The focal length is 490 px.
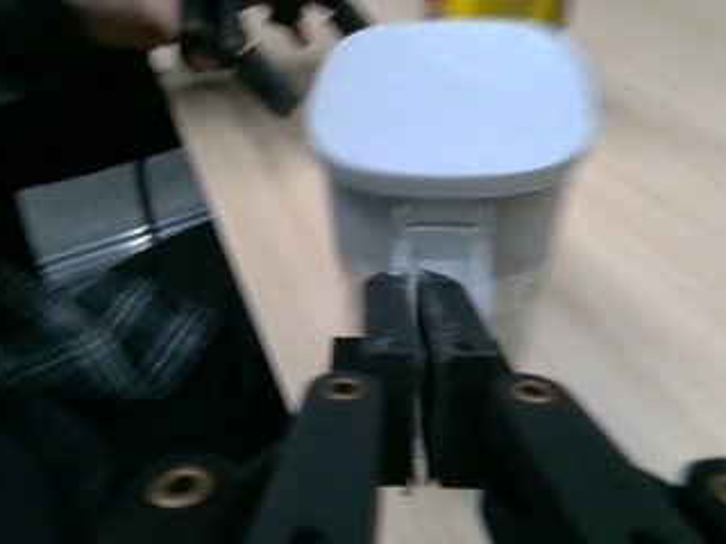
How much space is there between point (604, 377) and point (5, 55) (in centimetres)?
42.3

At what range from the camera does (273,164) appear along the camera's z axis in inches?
12.39

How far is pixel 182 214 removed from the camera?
4.289ft

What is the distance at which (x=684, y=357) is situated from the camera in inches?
7.91

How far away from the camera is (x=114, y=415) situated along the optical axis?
296mm

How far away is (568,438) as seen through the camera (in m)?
0.06

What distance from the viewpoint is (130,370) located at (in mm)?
308

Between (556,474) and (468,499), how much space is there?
131mm

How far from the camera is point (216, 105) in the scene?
0.37m

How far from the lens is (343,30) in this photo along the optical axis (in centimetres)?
34.8

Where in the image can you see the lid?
[452,105]

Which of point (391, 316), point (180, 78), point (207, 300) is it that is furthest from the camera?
point (180, 78)

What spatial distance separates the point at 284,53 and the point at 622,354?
0.36 m

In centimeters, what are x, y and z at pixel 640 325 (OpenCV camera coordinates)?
(12.0, 2.3, 21.2)

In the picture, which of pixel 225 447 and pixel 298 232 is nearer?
pixel 298 232

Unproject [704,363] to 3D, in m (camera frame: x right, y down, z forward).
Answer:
(0.138, 0.037, 0.198)

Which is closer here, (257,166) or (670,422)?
(670,422)

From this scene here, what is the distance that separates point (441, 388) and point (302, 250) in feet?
0.63
